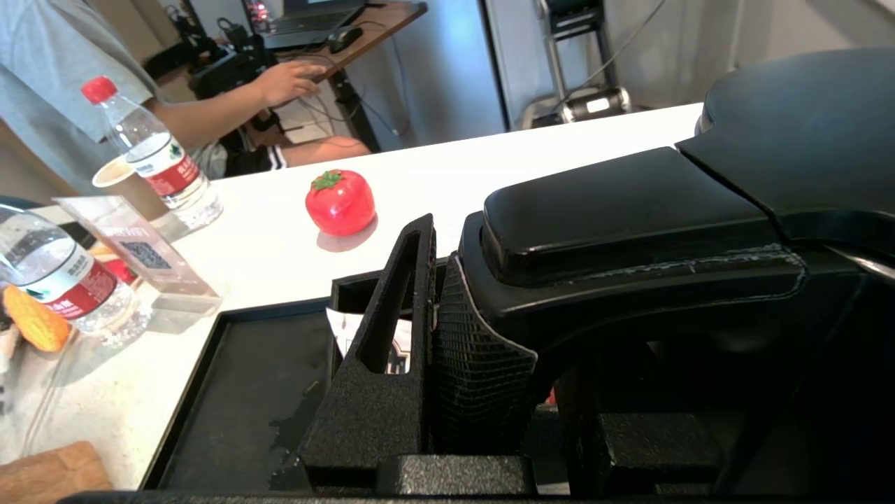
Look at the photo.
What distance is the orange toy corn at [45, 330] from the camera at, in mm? about 522 mm
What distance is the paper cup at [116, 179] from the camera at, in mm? about 605 mm
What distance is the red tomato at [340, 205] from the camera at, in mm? about 495 mm
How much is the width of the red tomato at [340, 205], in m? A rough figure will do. about 0.07 m
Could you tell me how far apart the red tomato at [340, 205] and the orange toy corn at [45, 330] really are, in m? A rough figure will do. about 0.38 m
